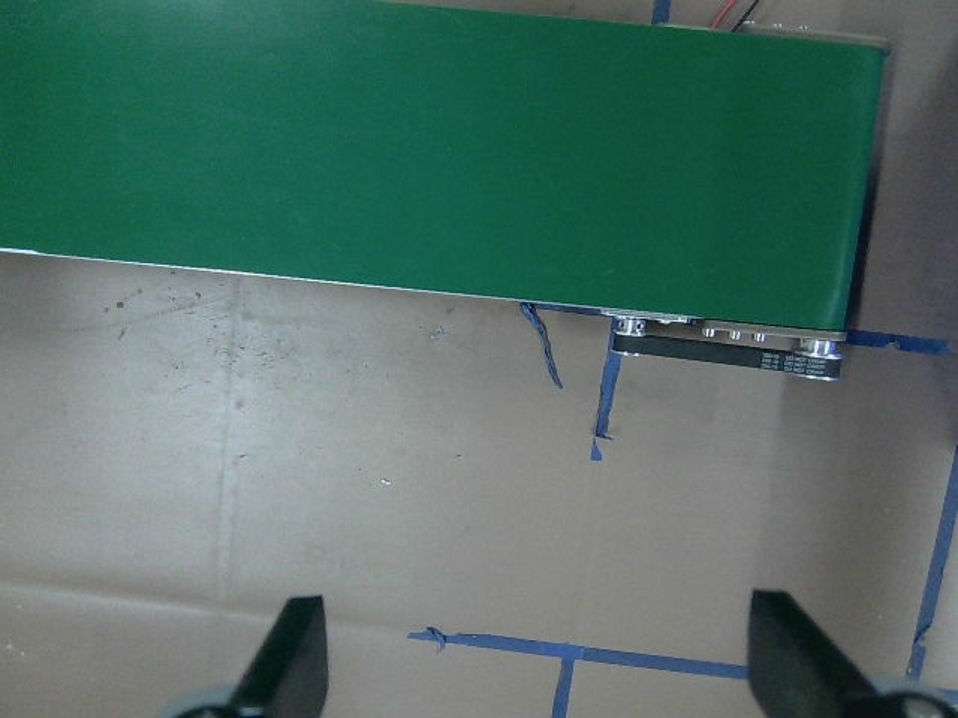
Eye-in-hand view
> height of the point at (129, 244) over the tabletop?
72 mm
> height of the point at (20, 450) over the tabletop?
0 mm
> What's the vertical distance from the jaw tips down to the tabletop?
305 mm
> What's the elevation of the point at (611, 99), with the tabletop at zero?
71 mm
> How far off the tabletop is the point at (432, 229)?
72 mm
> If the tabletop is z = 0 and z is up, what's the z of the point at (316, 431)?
0 mm
